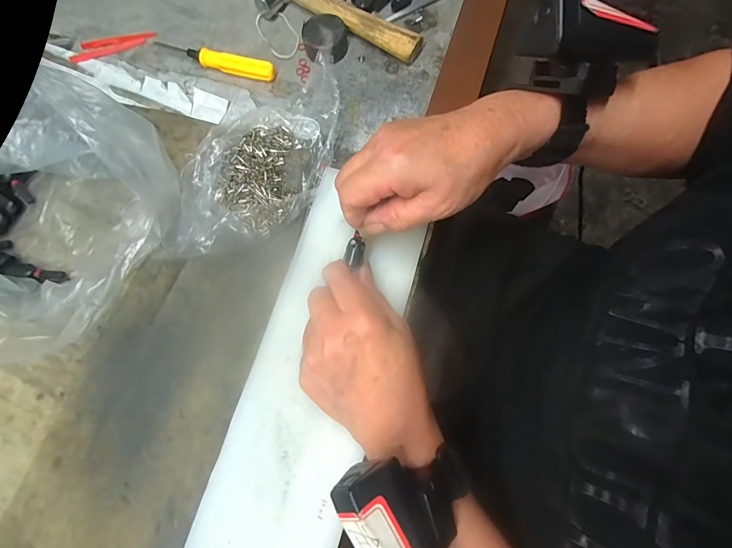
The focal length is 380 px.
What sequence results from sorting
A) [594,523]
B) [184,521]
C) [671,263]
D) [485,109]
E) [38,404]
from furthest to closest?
[38,404], [184,521], [485,109], [671,263], [594,523]

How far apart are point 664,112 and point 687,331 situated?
15.5 cm

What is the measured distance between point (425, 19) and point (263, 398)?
36.2 centimetres

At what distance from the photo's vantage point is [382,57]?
1.156 ft

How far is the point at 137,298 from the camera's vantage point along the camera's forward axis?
30.0cm

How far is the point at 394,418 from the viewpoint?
0.222 meters

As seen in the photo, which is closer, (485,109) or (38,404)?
(485,109)

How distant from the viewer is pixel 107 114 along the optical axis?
0.951 feet

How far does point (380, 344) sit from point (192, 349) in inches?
6.15

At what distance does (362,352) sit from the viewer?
0.218 metres

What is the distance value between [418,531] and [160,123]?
36.4 centimetres

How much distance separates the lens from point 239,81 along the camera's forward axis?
35.2cm

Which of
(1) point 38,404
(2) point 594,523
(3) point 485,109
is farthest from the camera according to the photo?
(1) point 38,404

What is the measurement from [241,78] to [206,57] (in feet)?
0.112

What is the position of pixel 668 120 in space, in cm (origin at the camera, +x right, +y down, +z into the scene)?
(19.2, -9.7, 24.4)

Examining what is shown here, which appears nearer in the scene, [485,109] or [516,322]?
[485,109]

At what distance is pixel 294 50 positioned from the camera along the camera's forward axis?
0.359 meters

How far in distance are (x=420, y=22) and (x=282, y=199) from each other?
21.6 cm

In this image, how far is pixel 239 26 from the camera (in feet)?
1.214

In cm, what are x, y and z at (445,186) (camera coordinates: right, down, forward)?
(4.6, -5.1, 22.3)

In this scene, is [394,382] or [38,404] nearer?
[394,382]

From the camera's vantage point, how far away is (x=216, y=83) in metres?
0.351

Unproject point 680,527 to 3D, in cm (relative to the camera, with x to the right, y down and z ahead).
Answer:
(11.3, 9.1, 13.7)
